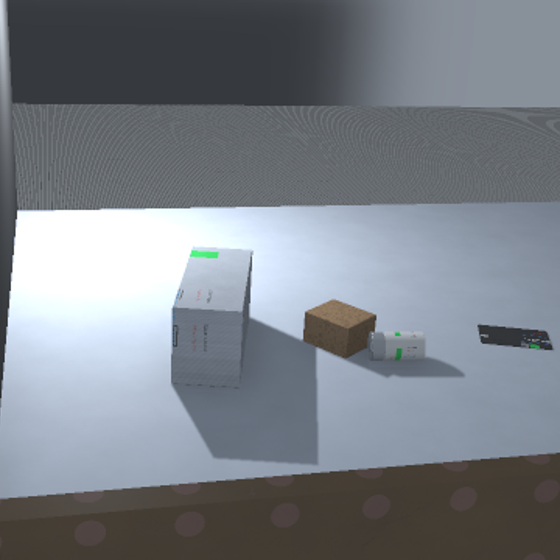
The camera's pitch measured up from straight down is 68 deg.
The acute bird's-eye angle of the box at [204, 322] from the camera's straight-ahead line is 0 deg.
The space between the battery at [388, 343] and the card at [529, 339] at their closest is 92 millimetres.
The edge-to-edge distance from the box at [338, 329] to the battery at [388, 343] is 7 millimetres.
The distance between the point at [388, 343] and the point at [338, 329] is 59 millimetres.
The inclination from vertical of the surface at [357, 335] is 1 deg.
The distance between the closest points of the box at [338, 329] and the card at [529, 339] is 135 millimetres.
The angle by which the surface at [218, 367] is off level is 90 deg.
